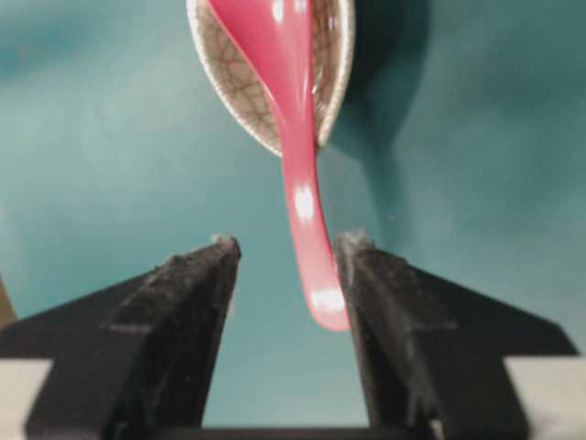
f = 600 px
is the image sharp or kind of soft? a bit soft and blurry
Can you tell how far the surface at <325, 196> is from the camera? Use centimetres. 22.9
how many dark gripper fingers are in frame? two
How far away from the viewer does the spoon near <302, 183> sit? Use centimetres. 20.0
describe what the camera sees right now A glossy pink spoon rests on a small cream dish with a crackle pattern on a teal surface, with two dark gripper fingers at the bottom of the frame.
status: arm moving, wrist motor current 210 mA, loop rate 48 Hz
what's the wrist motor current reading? 210 mA
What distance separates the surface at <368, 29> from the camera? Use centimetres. 20.8
